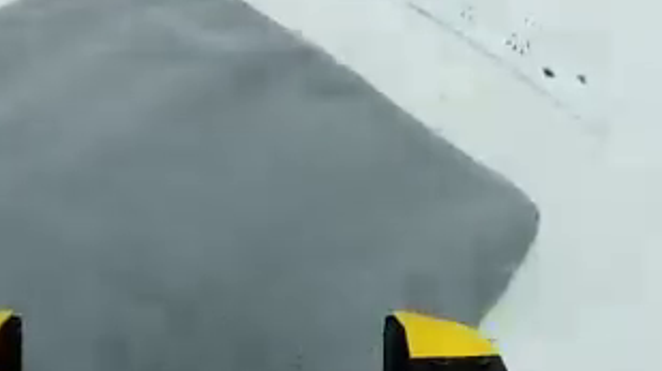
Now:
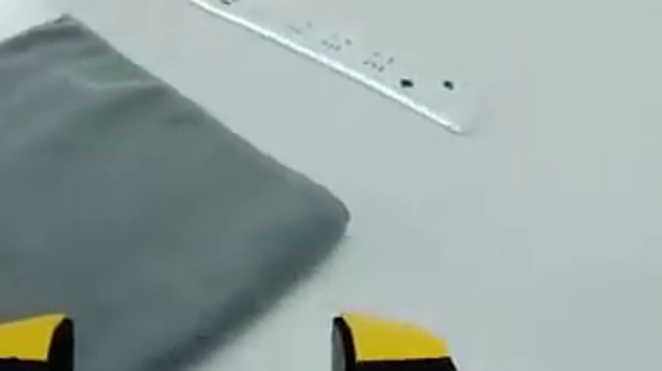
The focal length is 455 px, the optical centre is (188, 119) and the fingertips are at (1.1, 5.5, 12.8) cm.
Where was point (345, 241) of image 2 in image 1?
[532, 243]
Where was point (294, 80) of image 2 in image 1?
[434, 53]
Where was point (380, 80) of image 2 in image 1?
[523, 65]
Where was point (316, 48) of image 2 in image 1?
[453, 19]
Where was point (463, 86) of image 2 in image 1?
[594, 79]
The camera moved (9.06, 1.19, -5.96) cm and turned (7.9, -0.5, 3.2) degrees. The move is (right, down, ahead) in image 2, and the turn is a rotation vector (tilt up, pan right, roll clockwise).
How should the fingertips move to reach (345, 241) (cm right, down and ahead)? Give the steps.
Match in image 1: (532, 243)
Lens distortion: too large to triangulate
Depth by eye ≈ 21.8 cm
Right of the camera ≈ 8.1 cm
Down from the camera ≈ 6.3 cm
From the fingertips = (right, down, depth) − fingertips = (8.1, 6.3, 21.8) − (1.1, 5.5, 12.8) = (7.0, 0.8, 9.0) cm
Would closing now pinch that exact spot? no
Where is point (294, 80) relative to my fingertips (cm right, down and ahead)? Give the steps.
Match in image 1: (434, 53)
Lens distortion: too large to triangulate
Depth by eye ≈ 32.6 cm
Right of the camera ≈ 7.8 cm
Down from the camera ≈ -2.9 cm
From the fingertips = (right, down, depth) − fingertips = (7.8, -2.9, 32.6) − (1.1, 5.5, 12.8) = (6.7, -8.4, 19.8) cm
Would closing now pinch that exact spot? no
